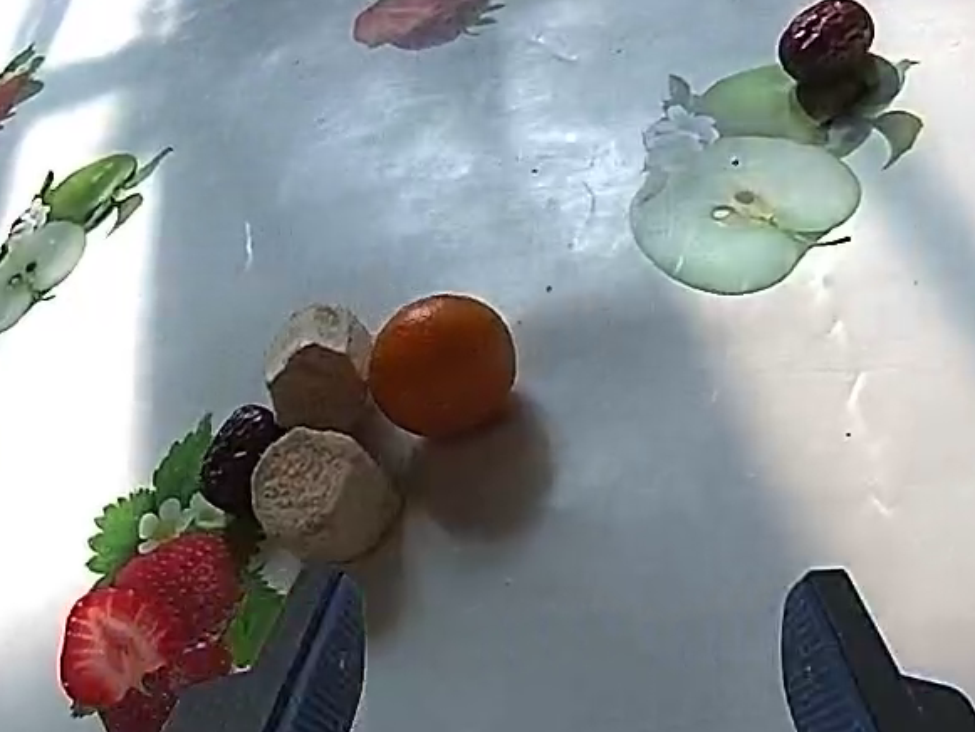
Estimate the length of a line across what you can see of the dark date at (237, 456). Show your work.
Physical size ≈ 2.6 cm
Opposite edges: (219, 505), (258, 405)
Size in pixels = √((258 − 219)² + (505 − 405)²) = 107 px
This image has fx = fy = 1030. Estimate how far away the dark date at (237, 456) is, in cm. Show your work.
Distance = focal length × physical size / size in pixels = 1030 × 2.6 / 107 = 25.0 cm
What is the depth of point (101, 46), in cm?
46.8
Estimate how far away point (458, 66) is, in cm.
34.6
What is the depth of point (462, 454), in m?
0.238
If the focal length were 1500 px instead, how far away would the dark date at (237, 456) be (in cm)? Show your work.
Distance = focal length × physical size / size in pixels = 1500 × 2.6 / 107 = 36.4 cm
